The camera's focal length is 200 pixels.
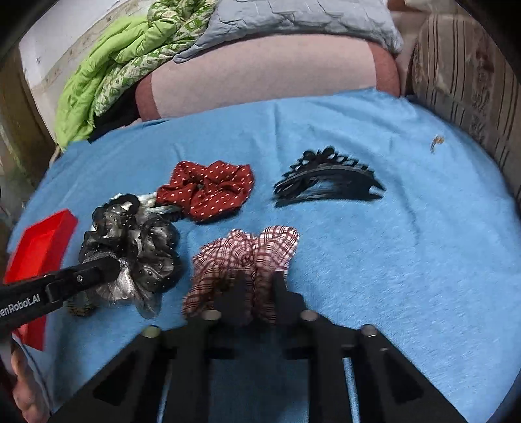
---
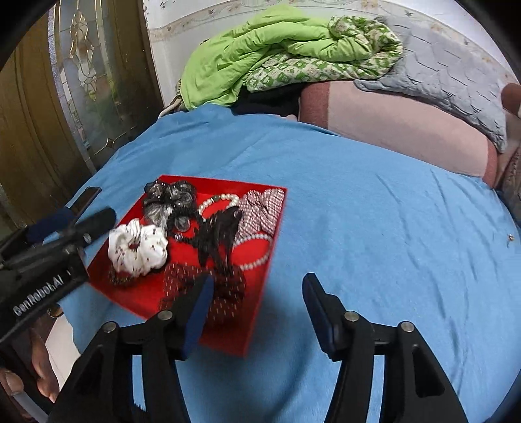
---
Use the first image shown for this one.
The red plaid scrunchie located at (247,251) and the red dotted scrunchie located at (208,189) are 8.8 centimetres apart.
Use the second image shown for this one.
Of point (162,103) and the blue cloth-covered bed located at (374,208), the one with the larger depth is point (162,103).
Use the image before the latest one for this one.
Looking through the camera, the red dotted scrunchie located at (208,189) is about 19.0 centimetres away.
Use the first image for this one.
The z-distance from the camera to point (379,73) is 34.8 centimetres.
